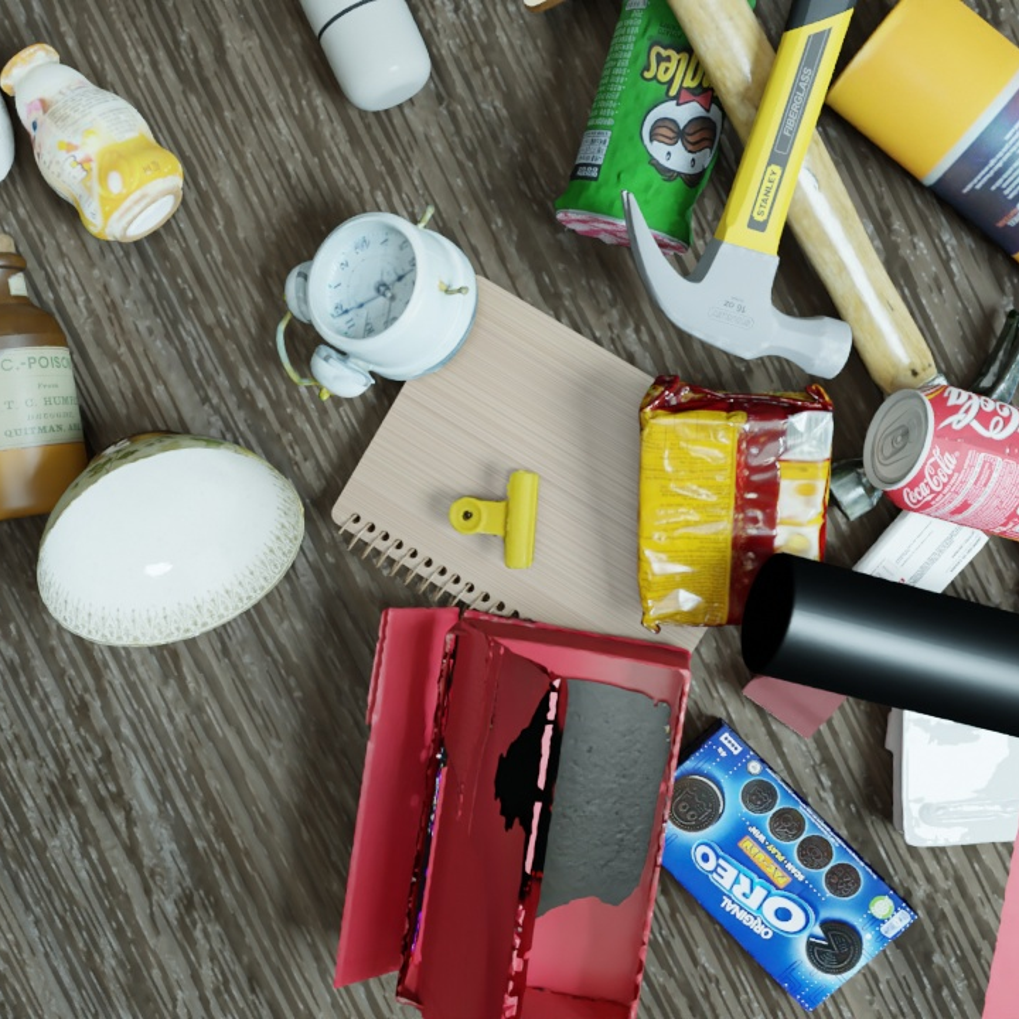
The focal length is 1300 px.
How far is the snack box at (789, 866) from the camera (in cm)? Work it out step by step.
Opposite edges: (676, 769), (867, 963)
Physical size ≈ 15.1 cm
Apparent size = sqrt((867 - 676)^2 + (963 - 769)^2) = 272 px
Distance from the camera = focal length * physical size / apparent size = 1300 * 15.1 / 272 = 72.2 cm
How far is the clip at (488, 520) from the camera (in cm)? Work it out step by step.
Opposite edges: (514, 471), (513, 569)
Physical size ≈ 5.3 cm
Apparent size = sqrt((514 - 513)^2 + (569 - 471)^2) = 98 px
Distance from the camera = focal length * physical size / apparent size = 1300 * 5.3 / 98 = 70.3 cm
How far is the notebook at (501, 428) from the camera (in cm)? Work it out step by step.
Opposite edges: (373, 437), (706, 632)
Physical size ≈ 21.3 cm
Apparent size = sqrt((706 - 373)^2 + (632 - 437)^2) = 386 px
Distance from the camera = focal length * physical size / apparent size = 1300 * 21.3 / 386 = 71.7 cm
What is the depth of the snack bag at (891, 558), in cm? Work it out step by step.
Opposite edges: (951, 523), (774, 717)
Physical size ≈ 14.2 cm
Apparent size = sqrt((951 - 774)^2 + (717 - 523)^2) = 263 px
Distance from the camera = focal length * physical size / apparent size = 1300 * 14.2 / 263 = 70.2 cm
